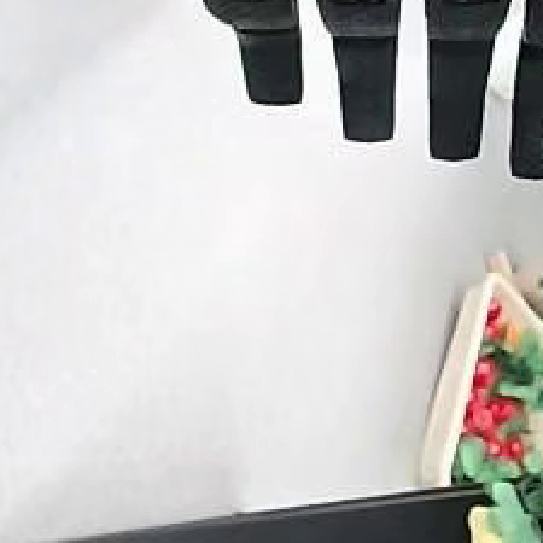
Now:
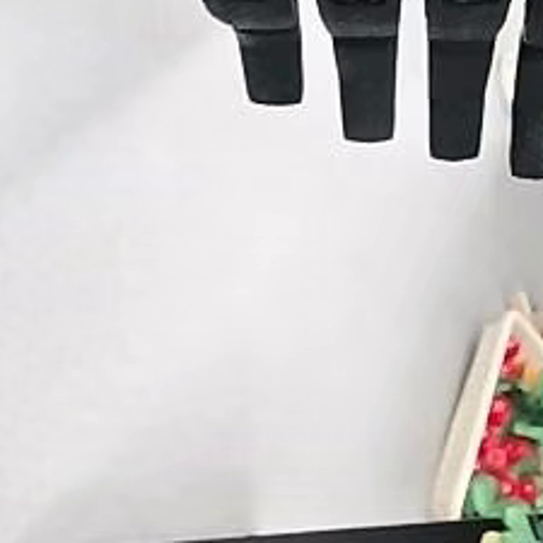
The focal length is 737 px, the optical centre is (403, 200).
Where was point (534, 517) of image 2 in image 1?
[522, 487]
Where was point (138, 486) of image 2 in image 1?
[117, 472]
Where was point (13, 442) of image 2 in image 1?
out of view
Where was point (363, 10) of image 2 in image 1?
on the gripper
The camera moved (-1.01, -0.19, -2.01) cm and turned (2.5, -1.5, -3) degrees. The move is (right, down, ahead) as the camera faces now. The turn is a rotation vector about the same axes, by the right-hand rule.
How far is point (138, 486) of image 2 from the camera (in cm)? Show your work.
In image 1: (117, 472)
Lens distortion: small
With the camera's turn undone = (117, 472) rotated by (-2.5, 1.5, 3) degrees = (120, 491)
Parallax in x = 120 − 138 = -18 px
Pixels from centre = 120 − 403 = -283 px
Depth = (focal length × move right − pixels from centre × move ahead) ÷ parallax = (737 × (-1.01) − (-283) × (-2.01)) ÷ (-18) = (-744.37 − 568.83) ÷ (-18) = -1313.2 ÷ (-18) = 73.0 cm
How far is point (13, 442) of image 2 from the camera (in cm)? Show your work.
In image 1: out of view, so can't triangulate
Depth by eye ≈ 64.5 cm
